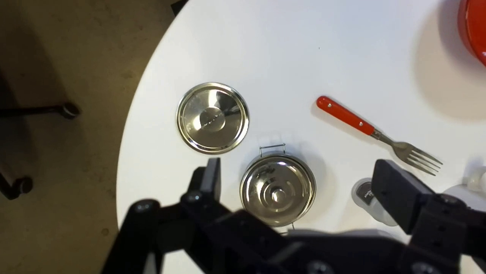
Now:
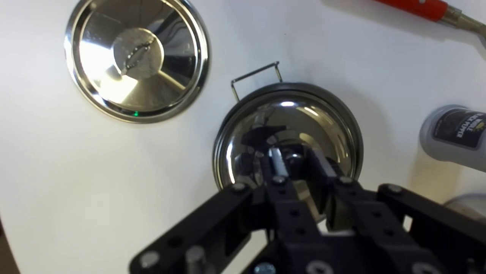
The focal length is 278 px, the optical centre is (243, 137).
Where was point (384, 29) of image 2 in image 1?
[342, 132]
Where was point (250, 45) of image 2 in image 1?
[270, 126]
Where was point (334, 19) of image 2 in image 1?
[316, 122]
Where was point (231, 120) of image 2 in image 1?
[254, 165]
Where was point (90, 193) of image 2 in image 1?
[167, 185]
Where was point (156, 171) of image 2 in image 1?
hidden
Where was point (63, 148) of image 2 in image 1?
[160, 158]
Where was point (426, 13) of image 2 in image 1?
[362, 131]
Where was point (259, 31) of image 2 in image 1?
[276, 120]
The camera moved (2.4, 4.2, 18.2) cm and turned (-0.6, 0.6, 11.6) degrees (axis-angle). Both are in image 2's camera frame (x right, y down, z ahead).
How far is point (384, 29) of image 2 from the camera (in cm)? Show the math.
In image 1: (342, 132)
Lens distortion: small
With the camera's turn undone = (342, 132) rotated by (0.6, -0.6, -11.6) degrees = (336, 110)
Parallax in y = 110 - 29 = 81 px
Pixels from centre = 110 - 137 = -27 px
Depth = (focal length * move down - pixels from centre * move ahead) / parallax = (278 * 4.2 - (-27) * 18.2) / 81 = (1167.6 - (-491.4)) / 81 = 1659 / 81 = 20.5 cm
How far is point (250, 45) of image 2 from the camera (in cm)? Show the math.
In image 1: (270, 126)
Lens distortion: small
With the camera's turn undone = (270, 126) rotated by (0.6, -0.6, -11.6) degrees = (264, 118)
Parallax in y = 118 - 45 = 73 px
Pixels from centre = 118 - 137 = -19 px
Depth = (focal length * move down - pixels from centre * move ahead) / parallax = (278 * 4.2 - (-19) * 18.2) / 73 = (1167.6 - (-345.8)) / 73 = 1513.4 / 73 = 20.7 cm
